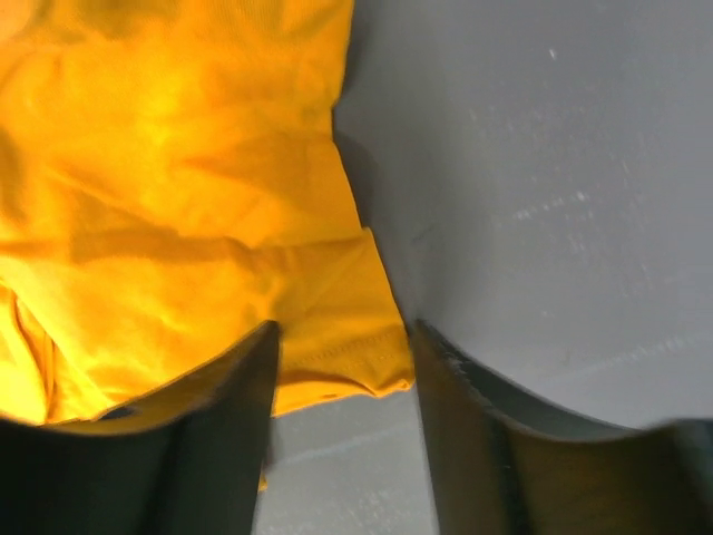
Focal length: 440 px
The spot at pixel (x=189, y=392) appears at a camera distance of 85mm.
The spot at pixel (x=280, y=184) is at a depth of 126mm.
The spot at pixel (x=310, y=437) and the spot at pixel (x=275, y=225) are 94mm apart.
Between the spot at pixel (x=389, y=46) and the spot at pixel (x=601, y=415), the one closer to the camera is the spot at pixel (x=389, y=46).
